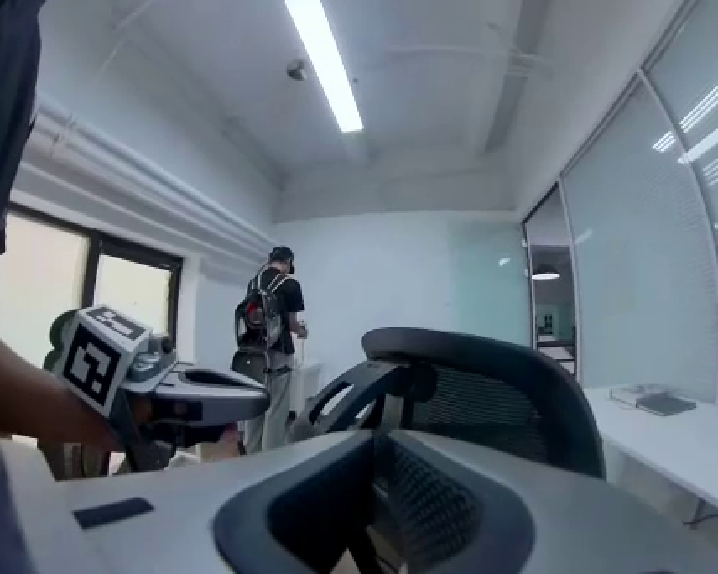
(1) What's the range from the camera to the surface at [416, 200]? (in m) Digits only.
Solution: 2.81
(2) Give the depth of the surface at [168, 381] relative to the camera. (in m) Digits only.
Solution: 0.19
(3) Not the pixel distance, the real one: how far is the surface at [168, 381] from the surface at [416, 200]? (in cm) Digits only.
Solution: 295
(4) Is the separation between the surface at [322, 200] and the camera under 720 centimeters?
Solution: Yep.
